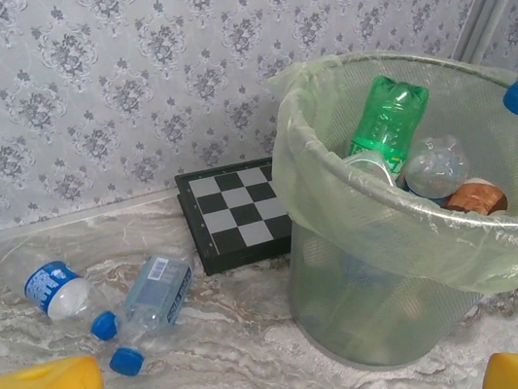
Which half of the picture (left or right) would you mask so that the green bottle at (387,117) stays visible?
left
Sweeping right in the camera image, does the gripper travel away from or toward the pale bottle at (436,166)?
toward
